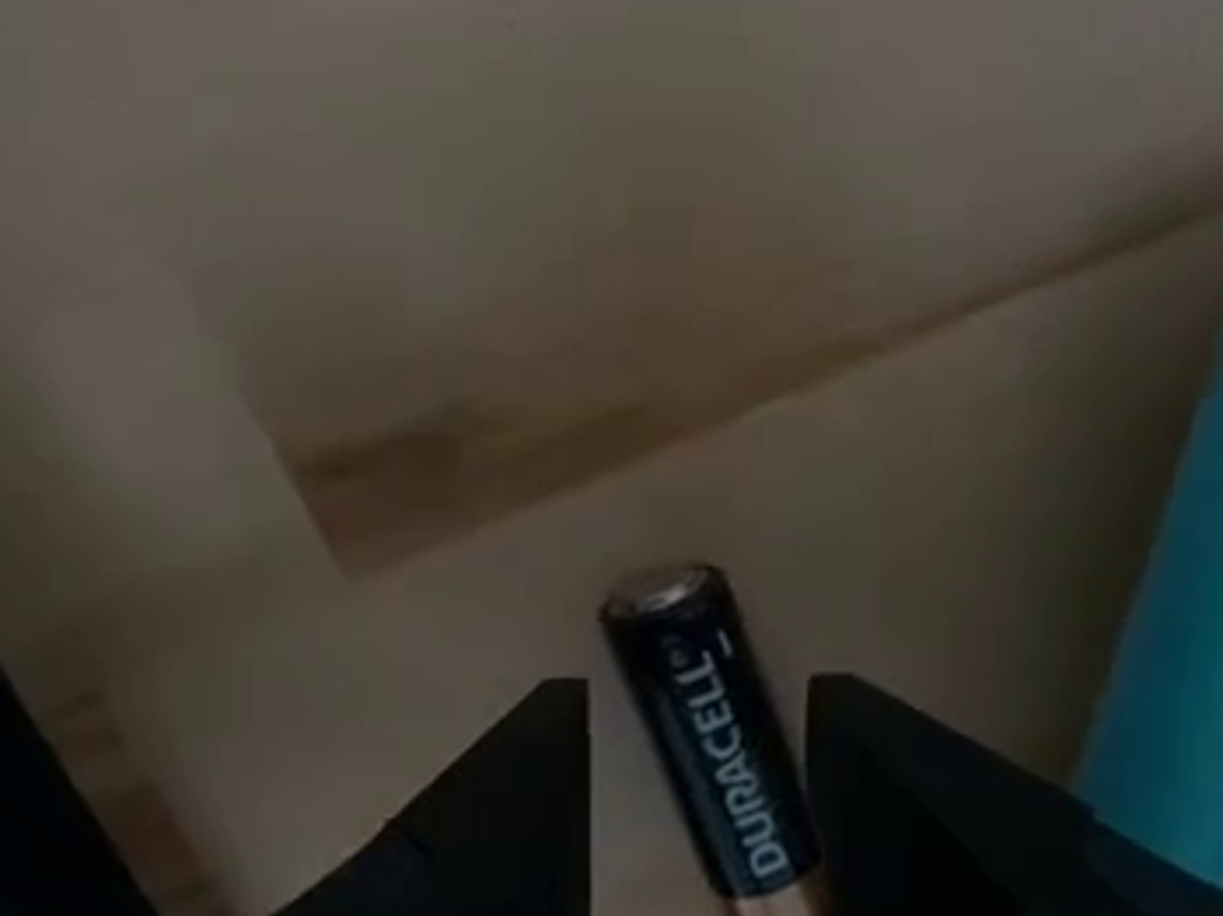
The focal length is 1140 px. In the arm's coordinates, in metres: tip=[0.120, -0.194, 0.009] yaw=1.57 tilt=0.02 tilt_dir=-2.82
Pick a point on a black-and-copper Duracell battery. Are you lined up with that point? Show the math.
Black-and-copper Duracell battery: at (669, 610)
Where the gripper would land: (675, 669)
Error right in the image ≈ -0.001 m
Error up in the image ≈ 0.007 m
Image right, in the arm's axes = (cos(yaw), sin(yaw)) = (cos(1.57), sin(1.57)) = (0.001, 1.000)
Image up, in the arm's axes = (-sin(yaw), cos(yaw)) = (-1.000, 0.001)
Move = error right * image right + error up * image up = -0.001 * (0.001, 1.000) + 0.007 * (-1.000, 0.001) = (-0.007, -0.001) m
Goal = tip + move = (0.120, -0.194) + (-0.007, -0.001) = (0.113, -0.195) m
Distance to move = sqrt((-0.007)^2 + (-0.001)^2) = 0.007 m
Lined up (within 0.02 m)? 0.007 < 0.02, so yes
